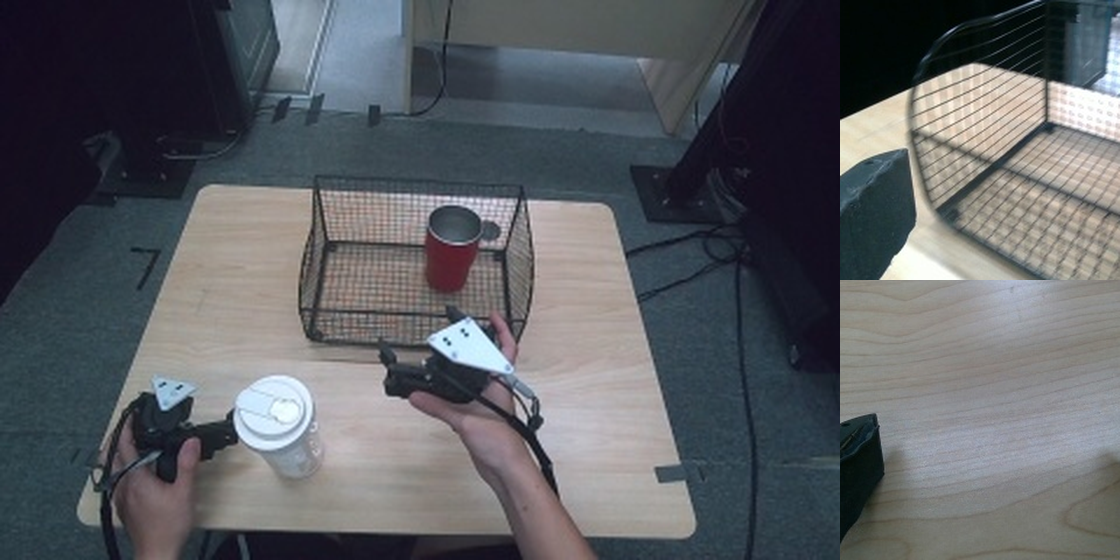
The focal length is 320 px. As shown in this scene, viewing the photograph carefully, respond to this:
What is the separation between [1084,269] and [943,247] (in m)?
0.119

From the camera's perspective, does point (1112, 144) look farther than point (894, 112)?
No

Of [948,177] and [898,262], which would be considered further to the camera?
[948,177]

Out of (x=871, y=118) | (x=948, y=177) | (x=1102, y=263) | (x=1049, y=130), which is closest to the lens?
(x=1102, y=263)

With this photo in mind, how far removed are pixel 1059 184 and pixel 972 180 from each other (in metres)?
0.091

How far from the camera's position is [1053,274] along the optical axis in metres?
0.239

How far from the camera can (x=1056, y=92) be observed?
1.669 feet

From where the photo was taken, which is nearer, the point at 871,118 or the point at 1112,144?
the point at 1112,144

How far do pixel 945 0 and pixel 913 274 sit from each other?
1.335 metres

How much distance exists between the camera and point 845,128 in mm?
473

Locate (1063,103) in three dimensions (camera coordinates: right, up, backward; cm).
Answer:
(13.0, 5.6, -47.2)

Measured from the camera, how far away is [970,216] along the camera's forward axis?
301 mm

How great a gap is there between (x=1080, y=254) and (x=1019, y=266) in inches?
2.01

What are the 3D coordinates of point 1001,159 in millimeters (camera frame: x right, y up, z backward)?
(27, -22, -367)

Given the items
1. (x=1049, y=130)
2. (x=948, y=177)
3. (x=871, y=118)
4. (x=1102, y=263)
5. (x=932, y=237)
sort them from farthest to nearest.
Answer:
(x=871, y=118), (x=1049, y=130), (x=948, y=177), (x=932, y=237), (x=1102, y=263)

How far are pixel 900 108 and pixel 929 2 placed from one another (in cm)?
97.2

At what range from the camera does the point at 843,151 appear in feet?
1.392

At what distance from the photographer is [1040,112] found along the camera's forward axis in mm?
459

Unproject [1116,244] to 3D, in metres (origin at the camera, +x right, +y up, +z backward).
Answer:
(0.115, -0.089, -0.251)

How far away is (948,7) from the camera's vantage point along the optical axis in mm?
1417

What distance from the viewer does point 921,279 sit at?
0.257 metres

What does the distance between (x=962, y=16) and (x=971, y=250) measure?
1.377 m

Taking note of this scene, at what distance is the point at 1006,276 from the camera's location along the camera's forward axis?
0.246 meters
